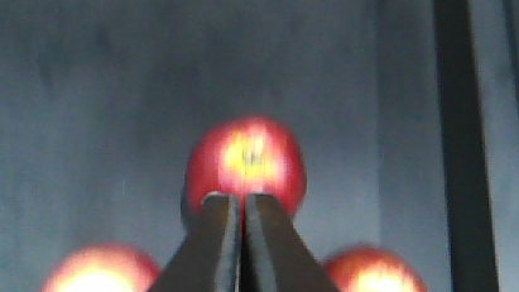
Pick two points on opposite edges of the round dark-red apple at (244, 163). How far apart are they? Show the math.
Real span ≈ 6.9 cm
Edge pixels: (189, 160), (304, 167)
Span in the image = sqrt((304 - 189)^2 + (167 - 160)^2) = 115 px
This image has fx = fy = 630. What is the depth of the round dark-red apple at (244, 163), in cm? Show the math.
Distance = focal length * real span / span in the image = 630 * 6.9 / 115 = 37.8 cm
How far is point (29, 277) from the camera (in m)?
0.399
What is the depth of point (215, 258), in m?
0.091
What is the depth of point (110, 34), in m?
0.482
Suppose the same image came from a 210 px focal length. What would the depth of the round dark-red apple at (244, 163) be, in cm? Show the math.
Distance = focal length * real span / span in the image = 210 * 6.9 / 115 = 12.6 cm
